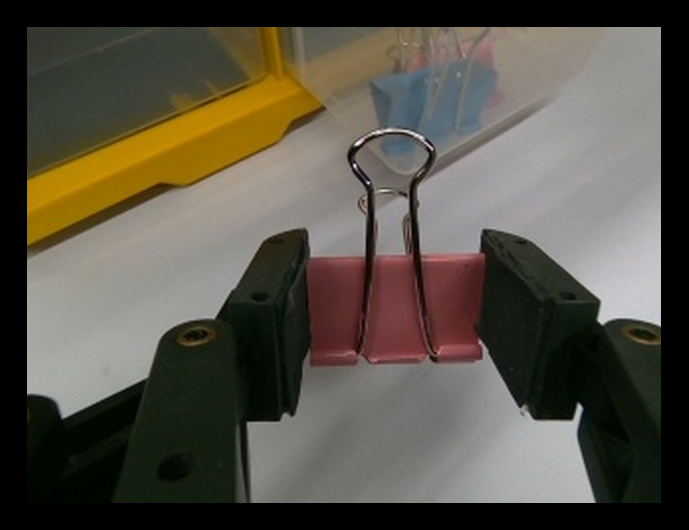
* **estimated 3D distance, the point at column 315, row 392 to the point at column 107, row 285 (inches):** 4
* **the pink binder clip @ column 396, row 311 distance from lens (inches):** 4
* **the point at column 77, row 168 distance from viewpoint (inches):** 7
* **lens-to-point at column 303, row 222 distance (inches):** 7
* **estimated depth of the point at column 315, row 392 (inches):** 6
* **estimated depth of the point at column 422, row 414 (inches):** 5
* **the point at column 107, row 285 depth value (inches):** 7
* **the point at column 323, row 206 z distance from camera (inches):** 7
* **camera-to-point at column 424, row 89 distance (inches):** 6
